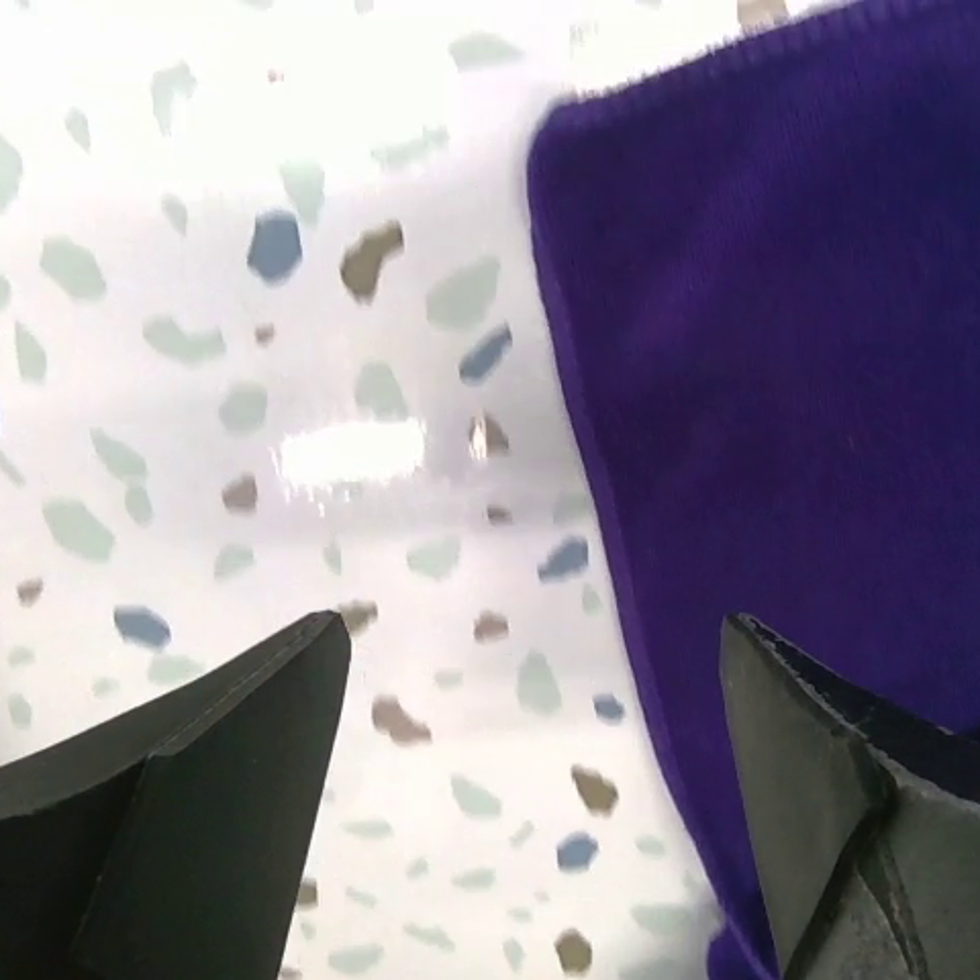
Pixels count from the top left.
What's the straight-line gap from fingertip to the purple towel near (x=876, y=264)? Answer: around 11.2 cm
